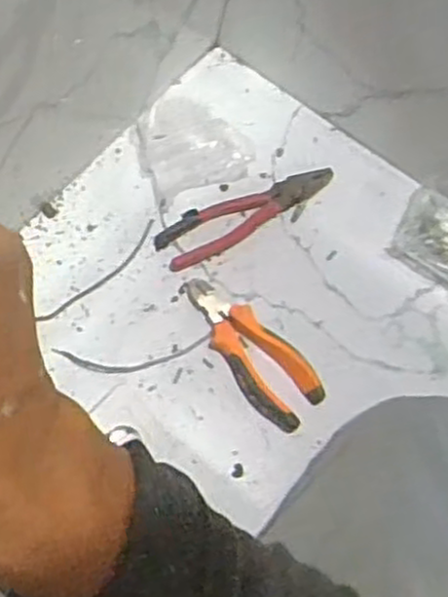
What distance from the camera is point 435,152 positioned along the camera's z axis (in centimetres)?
77.5

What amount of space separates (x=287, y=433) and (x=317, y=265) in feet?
0.571

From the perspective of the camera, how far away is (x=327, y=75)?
0.782 m

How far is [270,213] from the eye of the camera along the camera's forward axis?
0.773m

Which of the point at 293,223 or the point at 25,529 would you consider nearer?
the point at 25,529

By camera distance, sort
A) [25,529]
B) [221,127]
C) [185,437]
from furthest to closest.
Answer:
[221,127]
[185,437]
[25,529]

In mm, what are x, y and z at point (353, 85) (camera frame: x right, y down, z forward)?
(132, -219, 771)

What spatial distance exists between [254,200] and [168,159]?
0.098 metres

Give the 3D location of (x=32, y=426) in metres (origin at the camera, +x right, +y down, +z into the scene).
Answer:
(-0.059, 0.039, 0.233)

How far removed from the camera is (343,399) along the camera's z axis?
72.0cm

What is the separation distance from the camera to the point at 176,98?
0.793 m

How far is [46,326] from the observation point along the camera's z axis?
694 millimetres

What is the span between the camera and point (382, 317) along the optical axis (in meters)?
0.766

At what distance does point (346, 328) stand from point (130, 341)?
0.686 feet

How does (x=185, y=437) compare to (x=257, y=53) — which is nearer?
(x=185, y=437)

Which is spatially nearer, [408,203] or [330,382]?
[330,382]

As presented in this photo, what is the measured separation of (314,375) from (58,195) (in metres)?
0.301

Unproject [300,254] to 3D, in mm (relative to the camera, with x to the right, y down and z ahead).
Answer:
(75, -46, 777)

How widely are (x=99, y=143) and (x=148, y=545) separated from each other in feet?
1.761

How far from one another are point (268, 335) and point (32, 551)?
1.648 feet

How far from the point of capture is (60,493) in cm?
23.8

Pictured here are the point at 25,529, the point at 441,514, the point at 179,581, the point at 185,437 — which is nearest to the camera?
the point at 25,529

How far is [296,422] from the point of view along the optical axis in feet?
2.284
